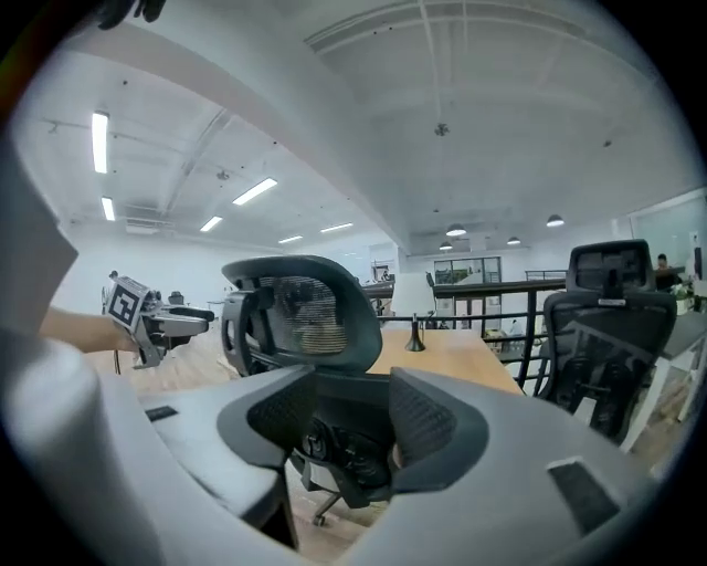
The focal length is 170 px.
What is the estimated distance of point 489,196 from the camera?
136.90 inches

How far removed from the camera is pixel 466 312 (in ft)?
19.295

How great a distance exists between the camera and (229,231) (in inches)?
193.74

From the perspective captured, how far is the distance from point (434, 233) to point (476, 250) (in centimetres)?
163.8

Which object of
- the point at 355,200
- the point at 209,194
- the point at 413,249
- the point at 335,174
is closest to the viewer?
the point at 335,174

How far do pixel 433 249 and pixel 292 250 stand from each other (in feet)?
17.153

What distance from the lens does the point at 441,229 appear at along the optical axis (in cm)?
539.9

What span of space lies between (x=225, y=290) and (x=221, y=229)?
2126 millimetres

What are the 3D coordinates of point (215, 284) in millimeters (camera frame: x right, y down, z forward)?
(-4656, 103, 4703)

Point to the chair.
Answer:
(298,308)

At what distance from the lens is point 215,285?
15.422 ft

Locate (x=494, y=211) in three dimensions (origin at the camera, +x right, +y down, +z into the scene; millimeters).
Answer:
(4458, -2210, 4079)

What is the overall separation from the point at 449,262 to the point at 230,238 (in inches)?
309.74

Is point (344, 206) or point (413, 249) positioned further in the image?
point (413, 249)

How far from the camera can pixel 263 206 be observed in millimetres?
4151

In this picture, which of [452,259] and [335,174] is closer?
[335,174]

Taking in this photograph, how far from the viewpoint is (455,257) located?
17.510 feet

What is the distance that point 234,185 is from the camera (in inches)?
117.27
